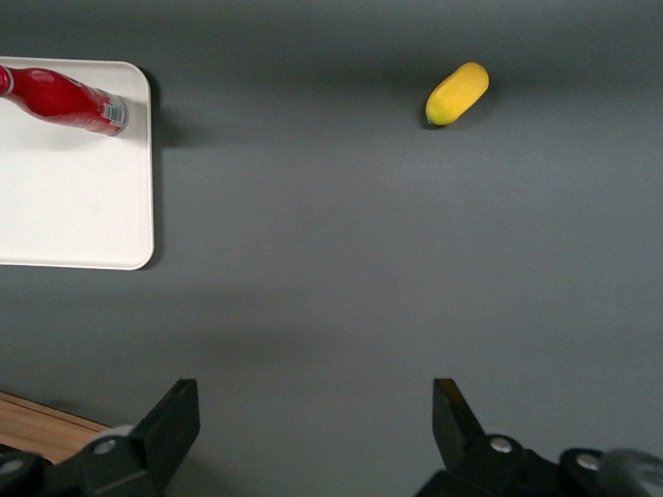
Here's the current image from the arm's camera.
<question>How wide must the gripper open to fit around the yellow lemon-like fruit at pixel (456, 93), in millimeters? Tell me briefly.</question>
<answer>44 mm</answer>
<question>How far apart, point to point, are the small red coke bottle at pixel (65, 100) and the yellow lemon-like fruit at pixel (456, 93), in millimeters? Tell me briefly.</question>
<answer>It comes to 414 mm.</answer>
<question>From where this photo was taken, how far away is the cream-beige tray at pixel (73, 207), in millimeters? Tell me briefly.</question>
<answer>That's 528 mm.</answer>
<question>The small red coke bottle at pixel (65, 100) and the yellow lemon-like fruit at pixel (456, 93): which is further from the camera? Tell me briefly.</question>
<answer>The yellow lemon-like fruit is the farther one.</answer>
